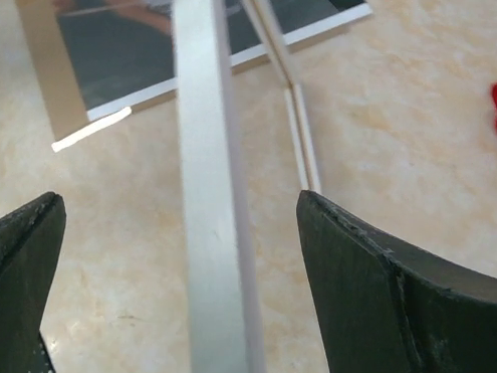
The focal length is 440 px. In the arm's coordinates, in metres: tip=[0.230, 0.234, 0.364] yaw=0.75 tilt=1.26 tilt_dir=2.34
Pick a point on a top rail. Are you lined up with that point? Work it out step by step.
Top rail: pixel (209, 150)
Going straight down, the gripper lands at: (184, 217)
Error right in the picture: about 0.010 m
Error up in the picture: about 0.027 m
Picture right, in the arm's axes = (cos(yaw), sin(yaw)) = (cos(0.75), sin(0.75)) = (0.732, 0.682)
Picture up, in the arm's axes = (-sin(yaw), cos(yaw)) = (-0.682, 0.732)
Move = error right * picture right + error up * picture up = 0.010 * (0.732, 0.682) + 0.027 * (-0.682, 0.732) = (-0.011, 0.027) m
Target = tip + move = (0.230, 0.234) + (-0.011, 0.027) = (0.219, 0.261) m
Distance to move = sqrt((-0.011)^2 + 0.027^2) = 0.029 m
Lined up (within 0.02 m)? 0.029 >= 0.02, so no
